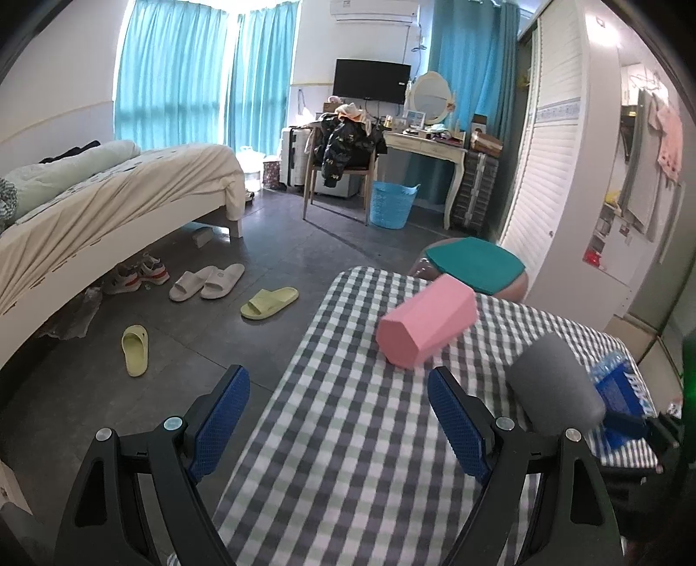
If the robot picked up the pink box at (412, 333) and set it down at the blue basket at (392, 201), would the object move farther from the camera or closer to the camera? farther
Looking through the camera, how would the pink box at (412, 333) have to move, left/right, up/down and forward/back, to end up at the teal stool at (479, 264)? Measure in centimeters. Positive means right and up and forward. (+26.0, +10.6, +33.2)
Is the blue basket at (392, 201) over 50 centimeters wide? no
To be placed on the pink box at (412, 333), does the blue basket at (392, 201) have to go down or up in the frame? down
